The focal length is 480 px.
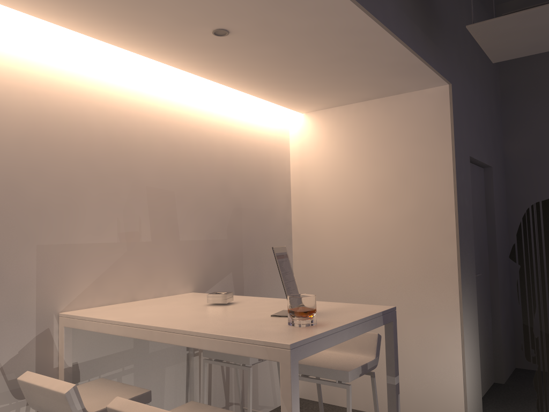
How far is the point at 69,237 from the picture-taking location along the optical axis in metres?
2.63

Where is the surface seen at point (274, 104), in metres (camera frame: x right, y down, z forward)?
(0.00, -0.92, 4.32)

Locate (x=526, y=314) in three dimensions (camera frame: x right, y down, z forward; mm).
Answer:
(1172, 505, 2213)

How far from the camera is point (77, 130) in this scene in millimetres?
2710

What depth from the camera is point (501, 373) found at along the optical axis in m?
4.59

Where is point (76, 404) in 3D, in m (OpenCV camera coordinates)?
(-0.82, 0.82, 1.97)

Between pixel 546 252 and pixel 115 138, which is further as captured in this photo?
pixel 115 138

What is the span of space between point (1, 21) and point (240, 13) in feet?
3.96

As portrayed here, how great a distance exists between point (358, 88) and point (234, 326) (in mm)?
2344

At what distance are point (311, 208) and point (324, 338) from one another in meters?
2.50

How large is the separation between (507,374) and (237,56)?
160 inches

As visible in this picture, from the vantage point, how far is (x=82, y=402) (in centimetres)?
200

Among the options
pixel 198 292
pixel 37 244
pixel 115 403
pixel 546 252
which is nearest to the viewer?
pixel 115 403

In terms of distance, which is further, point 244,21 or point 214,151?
point 214,151

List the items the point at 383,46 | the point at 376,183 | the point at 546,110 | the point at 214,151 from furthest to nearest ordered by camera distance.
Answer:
the point at 546,110
the point at 376,183
the point at 214,151
the point at 383,46

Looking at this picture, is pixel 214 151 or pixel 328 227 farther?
pixel 328 227

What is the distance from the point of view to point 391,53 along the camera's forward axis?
118 inches

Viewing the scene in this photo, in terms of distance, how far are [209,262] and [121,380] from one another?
1.02m

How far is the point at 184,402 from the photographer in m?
3.25

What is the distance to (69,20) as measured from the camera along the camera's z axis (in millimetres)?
2430

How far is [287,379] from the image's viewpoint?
169 cm

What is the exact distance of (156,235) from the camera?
123 inches

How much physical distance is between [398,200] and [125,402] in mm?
2716
